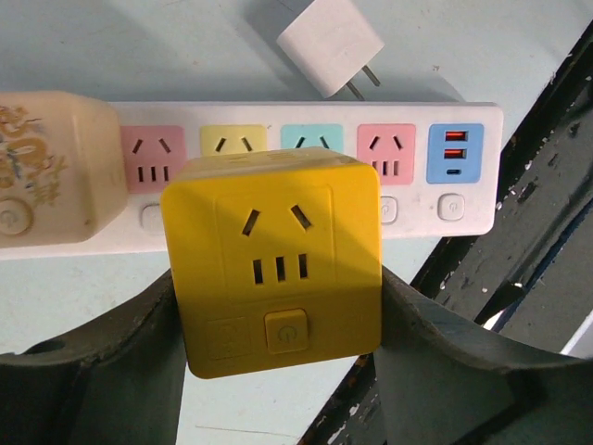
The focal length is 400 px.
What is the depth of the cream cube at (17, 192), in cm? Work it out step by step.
Actual size ~ 5.7 cm
Edges: (15, 93), (19, 249)
Size in the image = sqrt((19 - 15)**2 + (249 - 93)**2) = 156 px
Depth = focal length * actual size / size in the image = 400 * 5.7 / 156 = 14.6 cm
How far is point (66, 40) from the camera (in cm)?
21.2
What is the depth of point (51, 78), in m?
0.214
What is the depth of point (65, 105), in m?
0.140
